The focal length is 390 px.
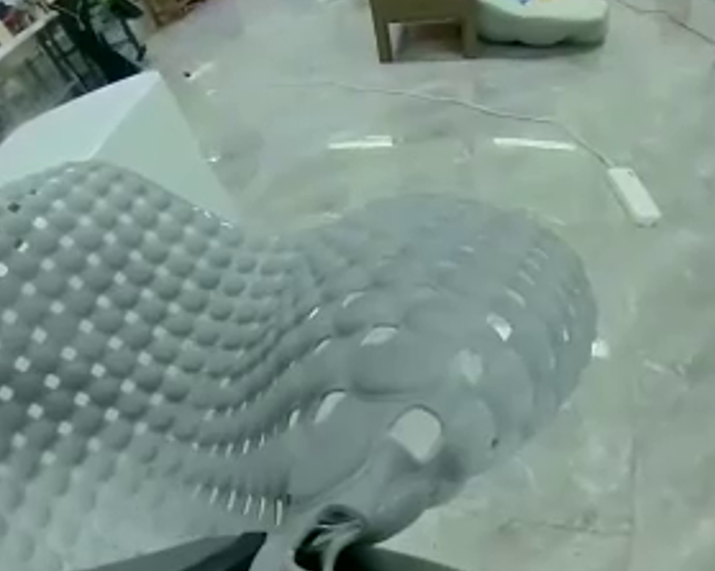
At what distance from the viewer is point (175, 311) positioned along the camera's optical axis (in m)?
0.275

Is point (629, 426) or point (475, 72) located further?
point (475, 72)

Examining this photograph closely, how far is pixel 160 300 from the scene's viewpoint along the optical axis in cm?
27.2

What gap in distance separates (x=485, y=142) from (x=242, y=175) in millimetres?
919

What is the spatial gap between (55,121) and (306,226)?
84.1cm

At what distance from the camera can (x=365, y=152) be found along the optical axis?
56.37 inches

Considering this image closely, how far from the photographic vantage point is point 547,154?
1.298 meters

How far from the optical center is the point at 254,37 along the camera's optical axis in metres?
2.566

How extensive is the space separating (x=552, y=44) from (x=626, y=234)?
1.334 meters

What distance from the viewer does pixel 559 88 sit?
5.088 feet

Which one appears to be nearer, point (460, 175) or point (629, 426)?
point (629, 426)

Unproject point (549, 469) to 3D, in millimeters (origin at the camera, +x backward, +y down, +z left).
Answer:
(-725, 365, -412)

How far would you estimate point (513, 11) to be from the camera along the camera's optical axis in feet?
5.255

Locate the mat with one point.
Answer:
(178,344)

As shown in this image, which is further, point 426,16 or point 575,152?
point 426,16

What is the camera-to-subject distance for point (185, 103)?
205.5cm

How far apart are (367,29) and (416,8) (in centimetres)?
71.7

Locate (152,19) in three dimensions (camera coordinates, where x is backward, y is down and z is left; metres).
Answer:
(-3.640, -3.177, 2.178)
